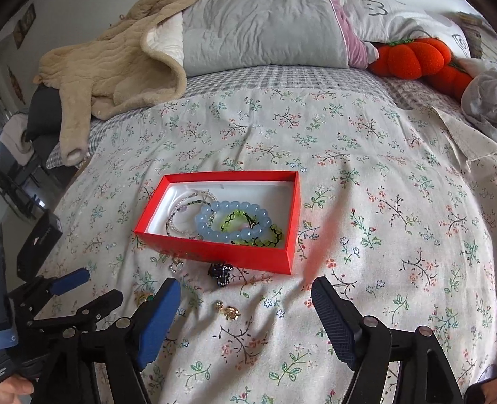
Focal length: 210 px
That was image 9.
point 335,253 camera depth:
8 inches
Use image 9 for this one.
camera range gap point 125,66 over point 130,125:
6 inches
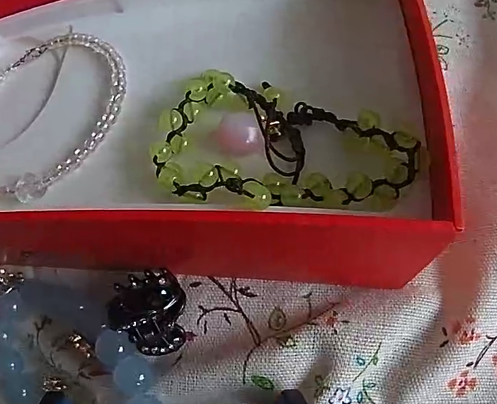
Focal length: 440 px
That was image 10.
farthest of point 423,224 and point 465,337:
Point 465,337
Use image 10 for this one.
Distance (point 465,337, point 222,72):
4 inches
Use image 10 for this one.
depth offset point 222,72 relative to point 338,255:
1 inch
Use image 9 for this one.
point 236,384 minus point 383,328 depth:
3 inches
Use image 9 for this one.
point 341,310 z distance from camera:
3 inches
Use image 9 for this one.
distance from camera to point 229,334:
7 inches
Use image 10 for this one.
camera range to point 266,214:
3 inches
